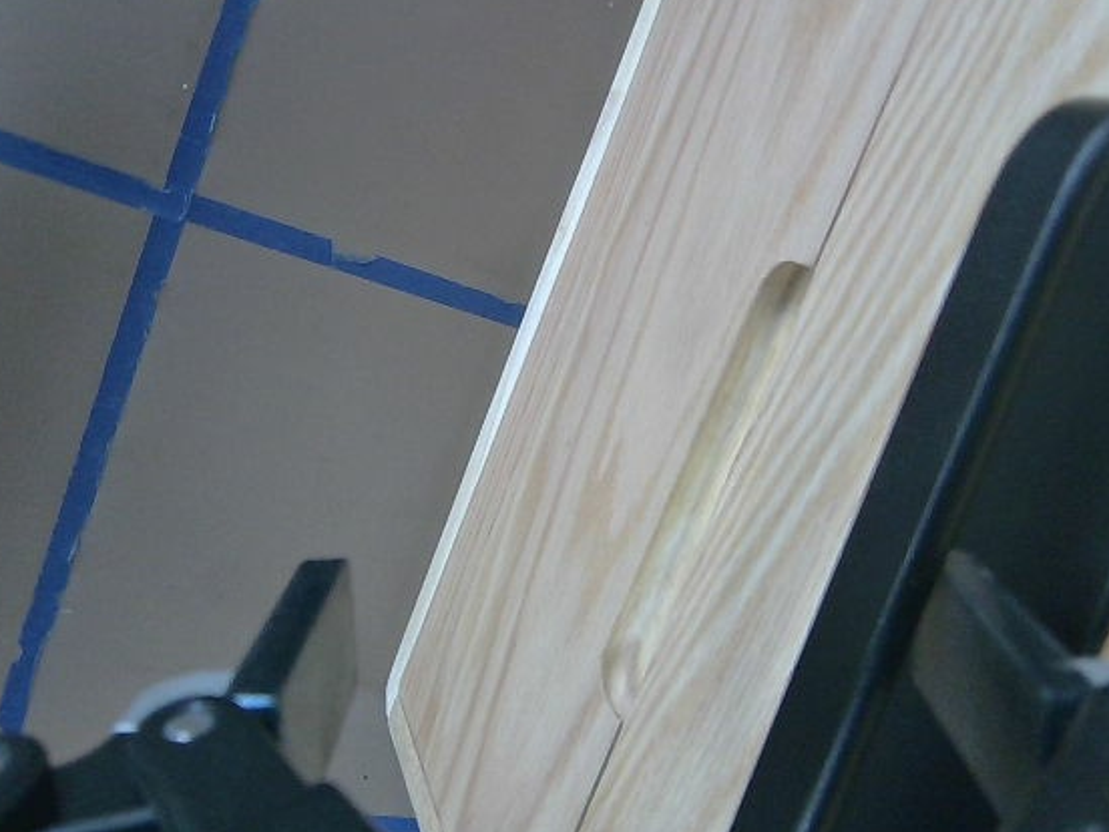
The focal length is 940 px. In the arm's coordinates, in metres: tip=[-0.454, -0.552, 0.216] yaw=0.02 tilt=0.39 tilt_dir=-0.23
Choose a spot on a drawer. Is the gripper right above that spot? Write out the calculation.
Drawer: at (1051, 37)
Going straight down, the gripper lands at: (394, 300)
Error right in the image ≈ 0.093 m
Error up in the image ≈ 0.087 m
Image right, in the arm's axes = (cos(yaw), sin(yaw)) = (cos(0.02), sin(0.02)) = (1.000, 0.020)
Image up, in the arm's axes = (-sin(yaw), cos(yaw)) = (-0.020, 1.000)
Move = error right · image right + error up · image up = 0.093 · (1.000, 0.020) + 0.087 · (-0.020, 1.000) = (0.091, 0.089) m
New position = tip + move = (-0.454, -0.552) + (0.091, 0.089) = (-0.363, -0.463) m
Distance to move = √(0.091² + 0.089²) = 0.127 m
Lined up (within 0.02 m)? 0.127 ≥ 0.02, so no
